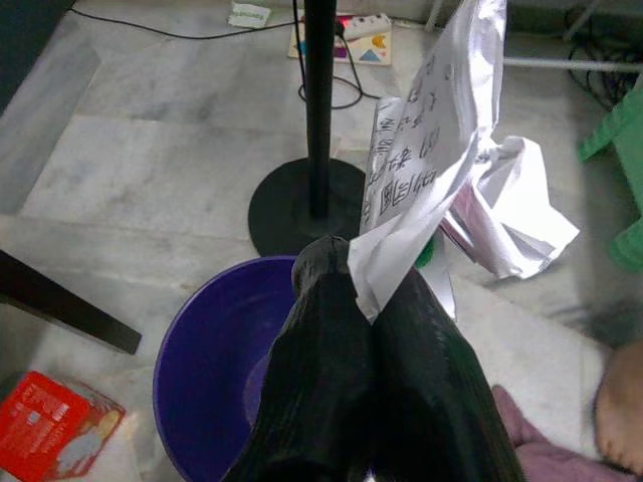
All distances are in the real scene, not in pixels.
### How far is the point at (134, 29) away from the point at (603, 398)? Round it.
Roughly 132 centimeters.

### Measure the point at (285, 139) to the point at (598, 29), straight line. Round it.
Roughly 84 centimeters.

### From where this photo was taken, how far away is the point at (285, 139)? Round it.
Roughly 91 centimeters.

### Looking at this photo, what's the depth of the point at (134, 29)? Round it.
Roughly 106 centimeters.

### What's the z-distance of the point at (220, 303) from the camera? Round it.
Roughly 49 centimeters.

